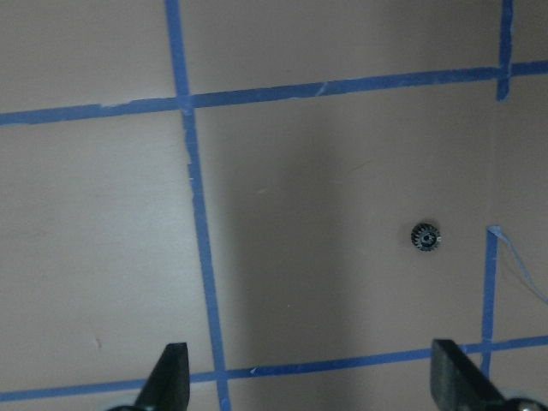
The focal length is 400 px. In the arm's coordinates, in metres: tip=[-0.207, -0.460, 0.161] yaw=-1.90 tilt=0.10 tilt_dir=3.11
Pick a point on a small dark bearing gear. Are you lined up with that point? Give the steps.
Small dark bearing gear: at (425, 235)
Spot straight below the gripper: (285, 232)
Gap right in the picture: about 0.116 m
Gap up in the picture: about -0.005 m
Picture right, in the arm's axes = (cos(yaw), sin(yaw)) = (cos(-1.90), sin(-1.90)) = (-0.323, -0.946)
Picture up, in the arm's axes = (-sin(yaw), cos(yaw)) = (0.946, -0.323)
Move = gap right * picture right + gap up * picture up = 0.116 * (-0.323, -0.946) + (-0.005) * (0.946, -0.323) = (-0.042, -0.108) m
Goal = tip + move = (-0.207, -0.460) + (-0.042, -0.108) = (-0.249, -0.568) m
Distance to move = sqrt((-0.042)^2 + (-0.108)^2) = 0.116 m
Lined up (within 0.02 m)? 0.116 >= 0.02, so no
